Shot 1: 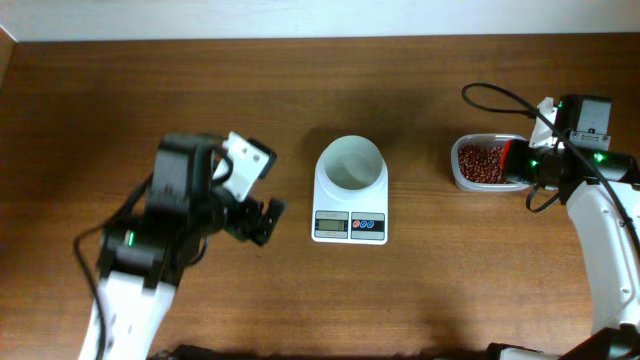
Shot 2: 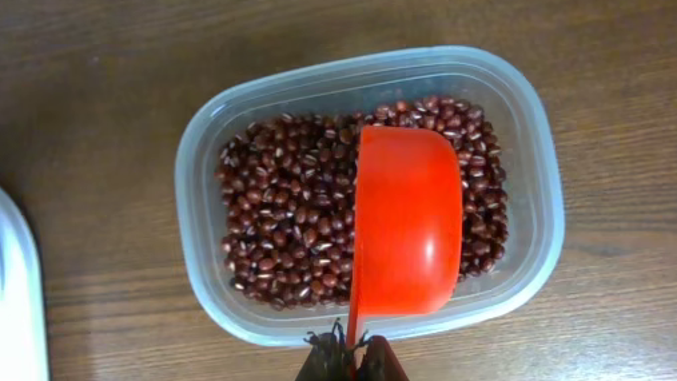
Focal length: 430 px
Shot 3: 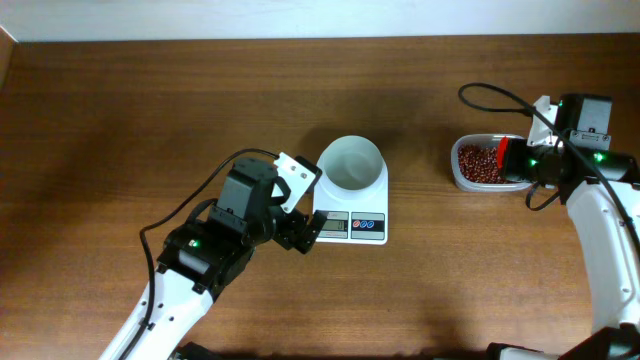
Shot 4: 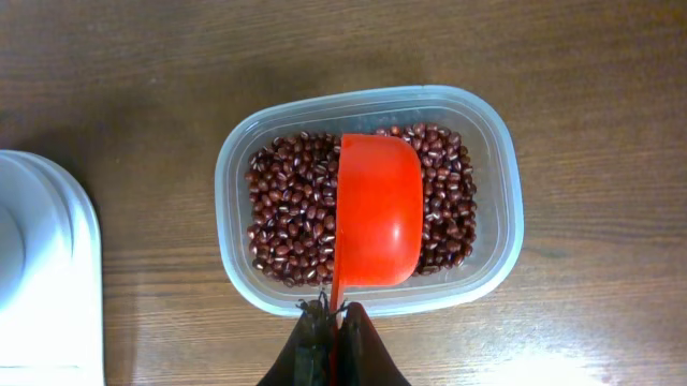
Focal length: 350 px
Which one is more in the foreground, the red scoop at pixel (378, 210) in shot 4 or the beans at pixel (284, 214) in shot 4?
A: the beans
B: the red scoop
B: the red scoop
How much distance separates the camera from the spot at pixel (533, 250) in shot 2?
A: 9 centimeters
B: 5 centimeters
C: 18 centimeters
C: 18 centimeters
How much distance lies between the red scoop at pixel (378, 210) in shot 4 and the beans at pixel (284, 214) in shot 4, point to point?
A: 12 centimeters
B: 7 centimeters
A: 12 centimeters
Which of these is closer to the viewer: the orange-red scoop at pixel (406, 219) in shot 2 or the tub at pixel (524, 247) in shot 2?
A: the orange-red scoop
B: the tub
A: the orange-red scoop
